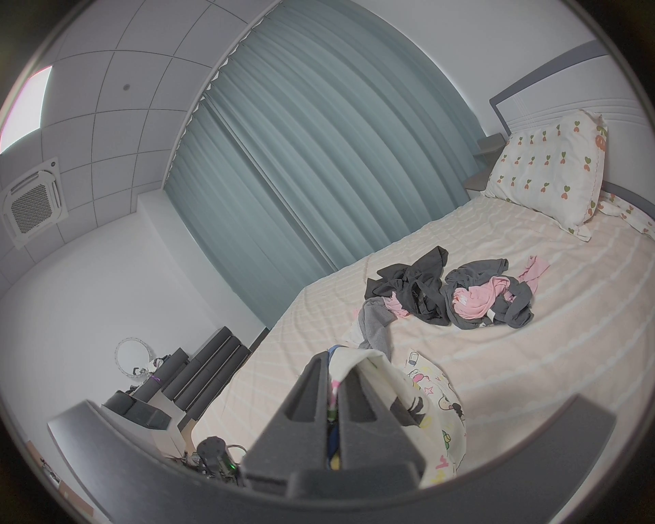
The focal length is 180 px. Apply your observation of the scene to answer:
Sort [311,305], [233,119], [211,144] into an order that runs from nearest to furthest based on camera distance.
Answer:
[311,305]
[233,119]
[211,144]

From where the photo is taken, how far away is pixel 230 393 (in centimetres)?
74.9

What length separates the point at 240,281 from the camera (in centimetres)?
230.8

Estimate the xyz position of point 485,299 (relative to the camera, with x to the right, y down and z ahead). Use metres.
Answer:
(0.353, 0.082, 0.305)

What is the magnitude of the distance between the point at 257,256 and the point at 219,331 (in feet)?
3.99

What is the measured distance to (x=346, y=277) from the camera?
1.19 metres

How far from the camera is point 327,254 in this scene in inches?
66.36

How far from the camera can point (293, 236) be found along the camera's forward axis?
5.590 ft

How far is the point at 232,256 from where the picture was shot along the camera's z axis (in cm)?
214.3

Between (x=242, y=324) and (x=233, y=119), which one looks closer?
(x=233, y=119)

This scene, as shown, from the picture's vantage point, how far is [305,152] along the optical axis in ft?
4.33

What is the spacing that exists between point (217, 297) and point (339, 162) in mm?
2304

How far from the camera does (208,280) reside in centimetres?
222.3

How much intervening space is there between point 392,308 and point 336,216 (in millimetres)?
1097

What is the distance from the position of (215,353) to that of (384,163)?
2765mm

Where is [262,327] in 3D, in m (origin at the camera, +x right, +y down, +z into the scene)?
(-1.013, 1.011, 2.565)

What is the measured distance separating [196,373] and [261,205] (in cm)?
209.2

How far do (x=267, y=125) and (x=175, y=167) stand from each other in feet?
5.63

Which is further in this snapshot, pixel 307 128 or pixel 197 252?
pixel 197 252

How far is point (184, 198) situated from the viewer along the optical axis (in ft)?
6.62

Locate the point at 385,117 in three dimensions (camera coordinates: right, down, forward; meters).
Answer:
(0.426, -1.055, 1.022)

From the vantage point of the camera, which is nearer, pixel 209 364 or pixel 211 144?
pixel 211 144

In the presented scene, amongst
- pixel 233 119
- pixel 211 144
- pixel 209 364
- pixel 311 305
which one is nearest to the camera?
pixel 311 305
